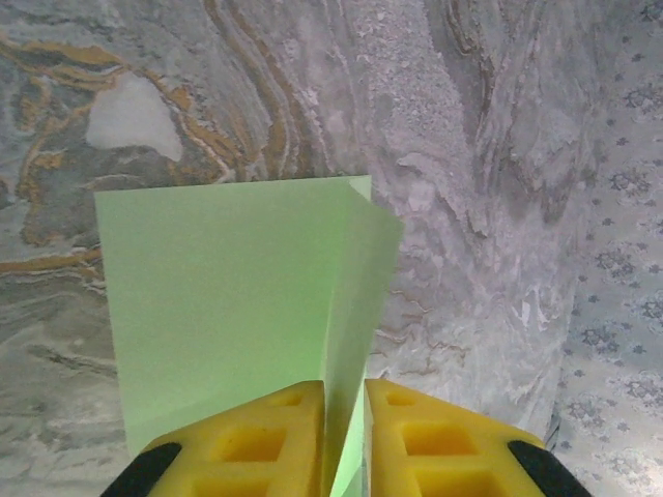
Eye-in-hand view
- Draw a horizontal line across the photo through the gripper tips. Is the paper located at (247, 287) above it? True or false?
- true
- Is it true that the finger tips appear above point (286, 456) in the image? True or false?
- true
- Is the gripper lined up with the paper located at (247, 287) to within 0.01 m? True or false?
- false
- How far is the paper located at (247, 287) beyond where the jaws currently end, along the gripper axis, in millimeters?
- 36 mm
